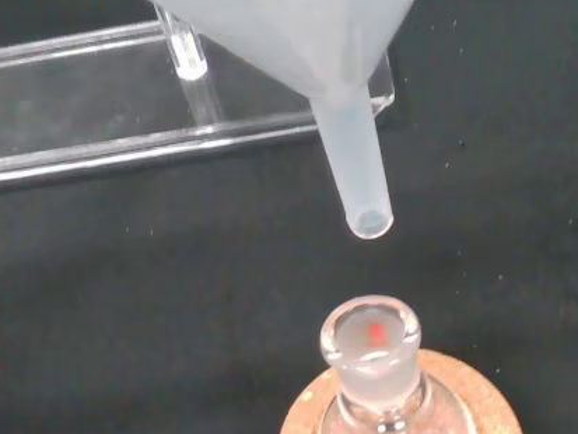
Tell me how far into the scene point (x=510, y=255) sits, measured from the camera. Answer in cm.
The depth is 34.3cm.
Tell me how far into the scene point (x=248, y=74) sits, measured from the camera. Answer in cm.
The depth is 44.0cm.
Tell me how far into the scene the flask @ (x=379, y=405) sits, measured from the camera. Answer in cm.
The depth is 23.1cm.
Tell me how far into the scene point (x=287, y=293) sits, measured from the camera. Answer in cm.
The depth is 34.9cm.
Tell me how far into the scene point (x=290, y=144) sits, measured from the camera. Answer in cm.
The depth is 40.5cm.
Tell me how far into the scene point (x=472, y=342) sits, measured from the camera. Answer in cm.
The depth is 32.0cm.
